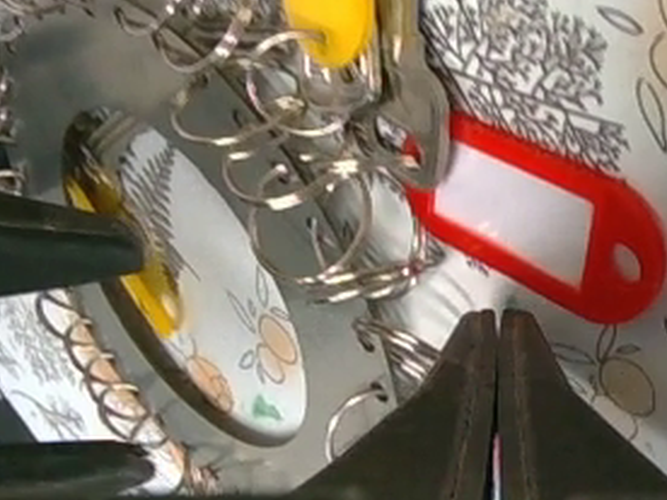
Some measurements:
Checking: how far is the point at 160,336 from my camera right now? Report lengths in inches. That's 10.2 inches.
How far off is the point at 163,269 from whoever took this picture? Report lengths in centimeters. Depth: 24.5 centimeters.
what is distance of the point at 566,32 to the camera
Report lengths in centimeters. Estimated at 12.1 centimeters.
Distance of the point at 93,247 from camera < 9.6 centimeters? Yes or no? no
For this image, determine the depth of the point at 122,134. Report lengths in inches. I'd estimate 9.0 inches.
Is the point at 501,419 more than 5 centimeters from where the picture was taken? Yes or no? yes
